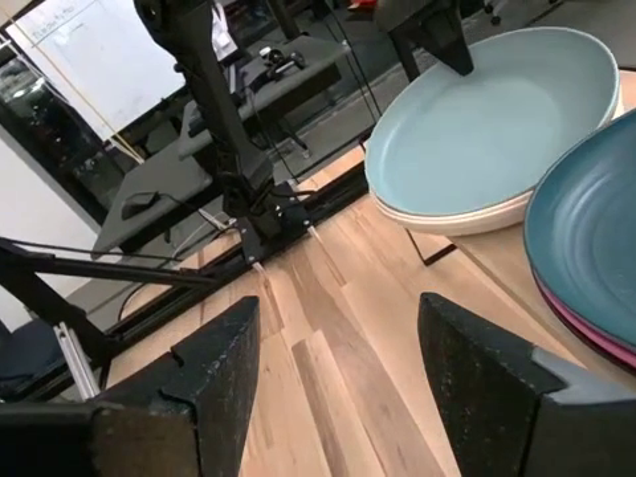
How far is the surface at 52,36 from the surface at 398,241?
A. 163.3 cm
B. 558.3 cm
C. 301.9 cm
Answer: C
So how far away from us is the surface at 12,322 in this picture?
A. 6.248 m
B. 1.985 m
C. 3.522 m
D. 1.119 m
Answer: B
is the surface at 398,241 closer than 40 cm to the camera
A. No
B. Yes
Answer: A
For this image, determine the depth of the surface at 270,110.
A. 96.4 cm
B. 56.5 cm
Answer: A
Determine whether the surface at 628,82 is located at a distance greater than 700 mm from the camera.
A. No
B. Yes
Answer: A
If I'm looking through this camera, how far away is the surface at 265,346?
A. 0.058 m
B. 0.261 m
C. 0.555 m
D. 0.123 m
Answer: C
